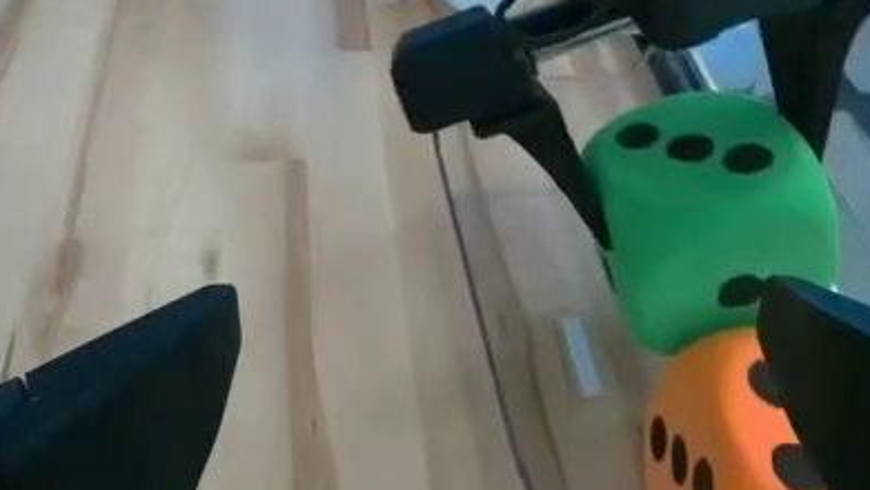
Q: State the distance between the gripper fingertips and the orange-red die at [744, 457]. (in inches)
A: Approximately 6.0in.
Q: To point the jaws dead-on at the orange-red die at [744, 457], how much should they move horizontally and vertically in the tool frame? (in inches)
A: Right: 3.2in and down: 3.9in.
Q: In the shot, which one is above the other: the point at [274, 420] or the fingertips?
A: The fingertips.
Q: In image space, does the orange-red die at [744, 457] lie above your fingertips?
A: No.
